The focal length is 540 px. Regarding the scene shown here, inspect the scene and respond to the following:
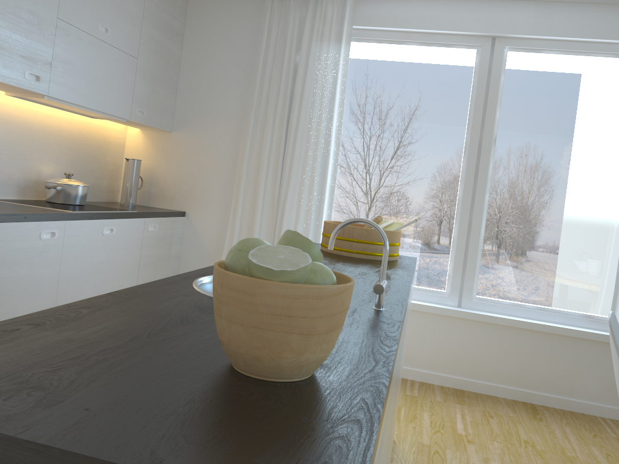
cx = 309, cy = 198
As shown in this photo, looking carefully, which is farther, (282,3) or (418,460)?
(282,3)

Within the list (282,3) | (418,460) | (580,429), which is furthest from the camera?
(282,3)

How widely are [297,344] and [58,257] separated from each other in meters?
2.45

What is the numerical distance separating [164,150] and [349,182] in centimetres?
148

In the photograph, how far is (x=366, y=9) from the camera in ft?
12.7

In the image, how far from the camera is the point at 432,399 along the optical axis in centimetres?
342

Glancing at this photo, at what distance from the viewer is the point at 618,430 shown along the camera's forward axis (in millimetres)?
3292

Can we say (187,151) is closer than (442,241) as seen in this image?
No

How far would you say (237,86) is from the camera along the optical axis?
13.4 ft

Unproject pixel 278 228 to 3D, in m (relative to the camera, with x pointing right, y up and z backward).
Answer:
(-0.23, -0.22, -3.87)

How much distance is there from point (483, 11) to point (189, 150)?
93.5 inches

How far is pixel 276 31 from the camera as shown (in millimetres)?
3987

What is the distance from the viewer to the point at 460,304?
381 centimetres

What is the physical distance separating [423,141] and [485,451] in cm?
204

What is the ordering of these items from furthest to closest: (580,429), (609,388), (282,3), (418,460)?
(282,3), (609,388), (580,429), (418,460)

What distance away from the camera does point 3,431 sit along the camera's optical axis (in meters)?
0.50

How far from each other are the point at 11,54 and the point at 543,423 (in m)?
3.58

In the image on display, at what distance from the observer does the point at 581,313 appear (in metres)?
3.61

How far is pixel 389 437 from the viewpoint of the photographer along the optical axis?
4.64 feet

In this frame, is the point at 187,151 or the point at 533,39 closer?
the point at 533,39

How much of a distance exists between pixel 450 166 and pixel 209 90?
1.91 metres

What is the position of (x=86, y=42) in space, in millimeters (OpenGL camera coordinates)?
(-1286, 896, -3079)

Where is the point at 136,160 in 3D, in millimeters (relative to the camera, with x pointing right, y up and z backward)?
(-1303, 286, -4039)
